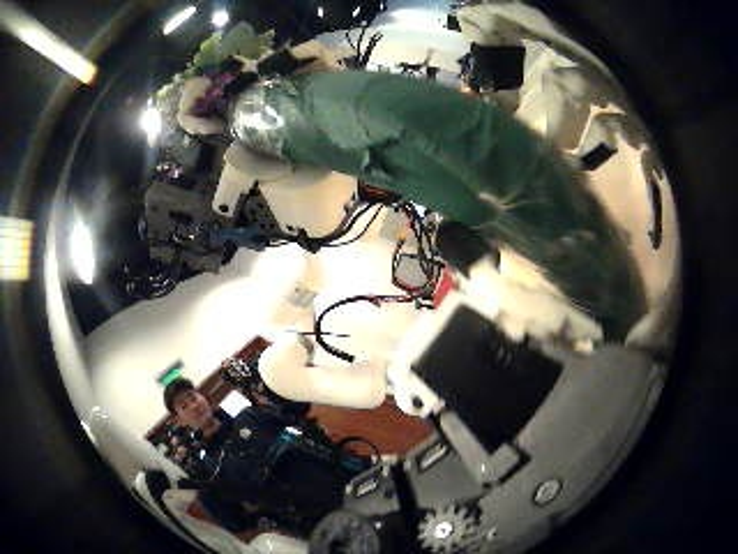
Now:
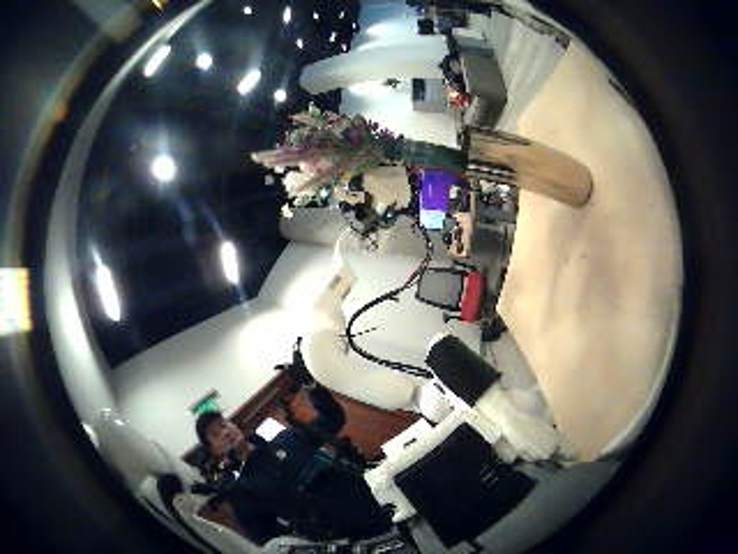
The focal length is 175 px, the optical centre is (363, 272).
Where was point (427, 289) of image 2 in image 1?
[403, 273]
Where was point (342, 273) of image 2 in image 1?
moved
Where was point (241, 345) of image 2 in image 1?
[208, 311]
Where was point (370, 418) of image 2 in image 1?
hidden
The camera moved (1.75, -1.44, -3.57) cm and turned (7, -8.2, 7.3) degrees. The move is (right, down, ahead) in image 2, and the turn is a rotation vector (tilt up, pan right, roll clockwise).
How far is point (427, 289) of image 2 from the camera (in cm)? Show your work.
Same point in image 1: (403, 273)
Lens distortion: small
Without the rotation = (403, 273) rotated by (-7, 8.2, -7.3) degrees = (432, 288)
Disparity in x = 432 - 427 = 5 px, too small to triangulate
Depth ≈ 204.5 cm
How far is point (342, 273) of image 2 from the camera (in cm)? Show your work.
Same point in image 1: it moved, so can't triangulate
Depth ≈ 56.2 cm
